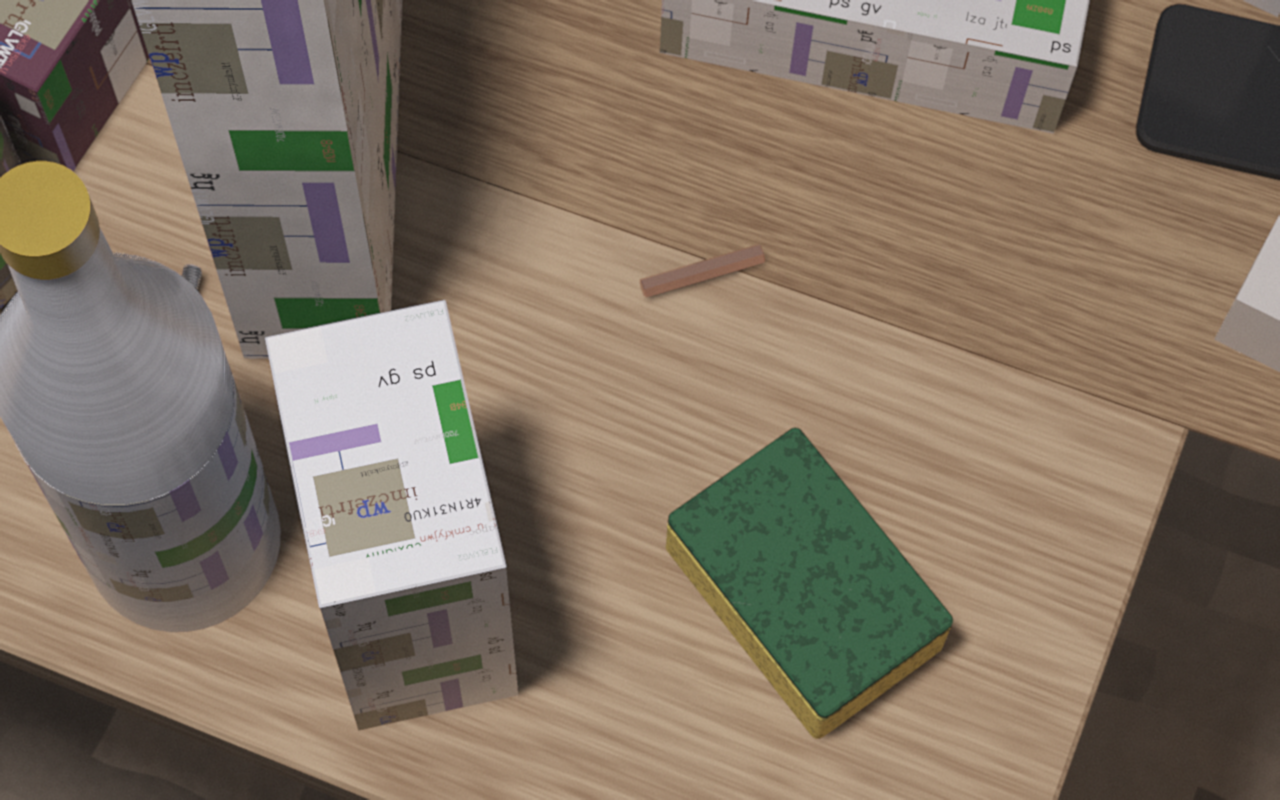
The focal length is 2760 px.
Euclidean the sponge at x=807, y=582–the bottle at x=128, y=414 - 282 mm
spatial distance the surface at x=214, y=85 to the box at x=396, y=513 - 151 mm
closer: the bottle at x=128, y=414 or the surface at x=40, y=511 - The bottle at x=128, y=414
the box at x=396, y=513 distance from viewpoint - 908 mm
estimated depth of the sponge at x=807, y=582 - 1032 mm
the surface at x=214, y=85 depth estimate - 882 mm
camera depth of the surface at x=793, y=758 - 1046 mm
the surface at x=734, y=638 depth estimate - 1063 mm
